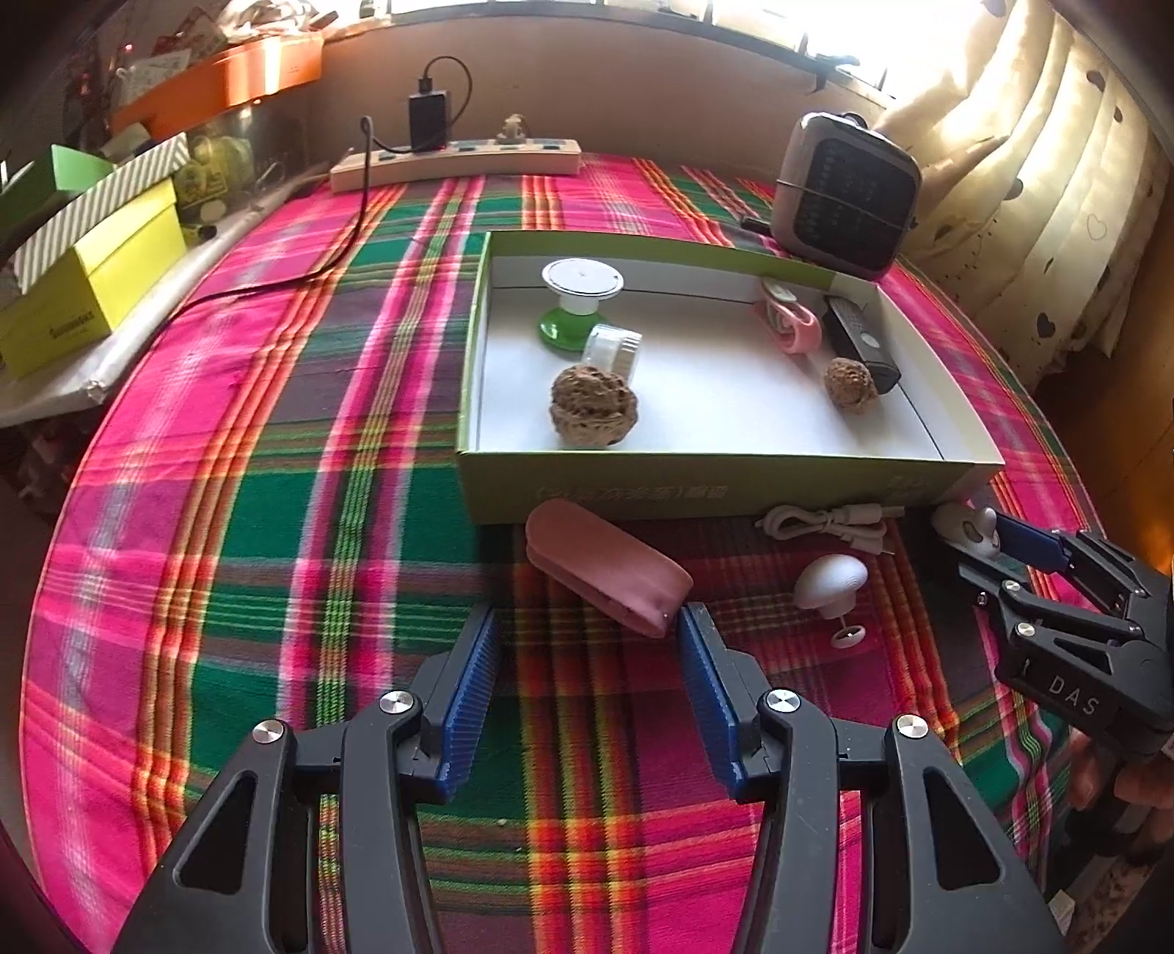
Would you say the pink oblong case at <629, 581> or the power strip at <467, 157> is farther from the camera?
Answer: The power strip
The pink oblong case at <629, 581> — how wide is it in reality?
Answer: 2.1 centimetres
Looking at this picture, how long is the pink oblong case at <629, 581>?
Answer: 4.7 centimetres
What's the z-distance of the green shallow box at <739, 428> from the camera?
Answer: 17.8 centimetres
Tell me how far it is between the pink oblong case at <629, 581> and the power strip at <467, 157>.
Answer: 42.5 centimetres
